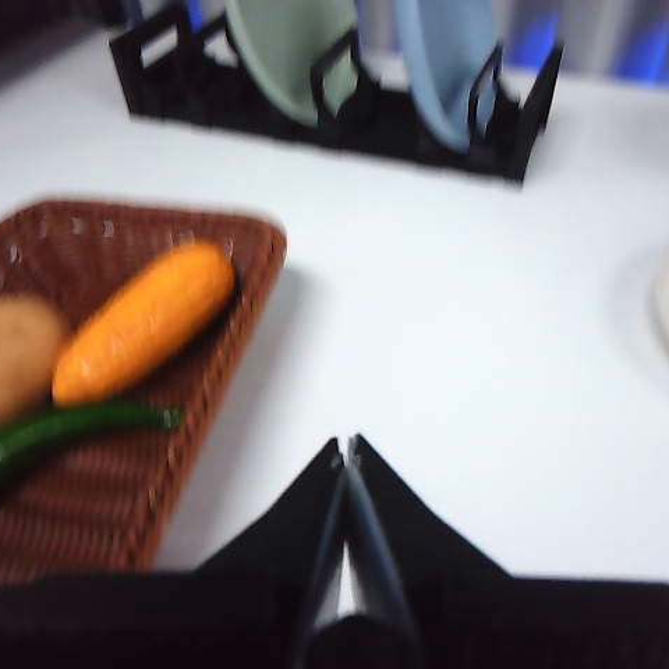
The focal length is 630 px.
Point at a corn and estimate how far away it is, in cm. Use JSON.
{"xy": [144, 321], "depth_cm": 34.2}
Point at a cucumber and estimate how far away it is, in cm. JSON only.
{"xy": [3, 462], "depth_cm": 30.2}
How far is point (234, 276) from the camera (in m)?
0.389
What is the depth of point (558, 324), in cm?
41.0
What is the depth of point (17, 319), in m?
0.329
